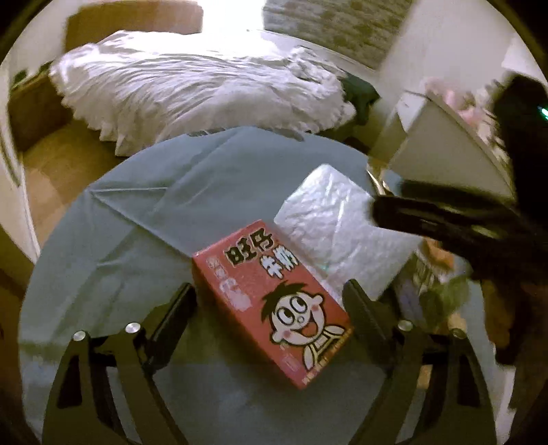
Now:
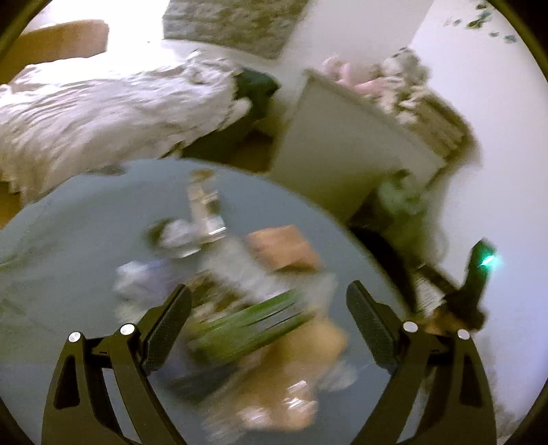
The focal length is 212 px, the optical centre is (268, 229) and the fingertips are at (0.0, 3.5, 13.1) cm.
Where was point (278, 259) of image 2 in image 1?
[438, 255]
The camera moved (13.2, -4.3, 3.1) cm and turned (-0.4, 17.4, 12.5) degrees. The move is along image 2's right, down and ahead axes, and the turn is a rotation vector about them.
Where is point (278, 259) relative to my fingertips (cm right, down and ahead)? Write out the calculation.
In image 1: (438, 255)
Lens distortion: too large to triangulate
Depth ≈ 21.8 cm
Right of the camera = (x − centre x) × depth / focal length = (278 − 268) × 21.8 / 212 = 1.0 cm
Down from the camera = (y − centre y) × depth / focal length = (259 − 229) × 21.8 / 212 = 3.1 cm
Offset = (right, down, depth) − fingertips = (1.0, 3.1, 21.8) − (0.0, 3.5, 13.1) = (1.0, -0.4, 8.7) cm
Between the fingers? no
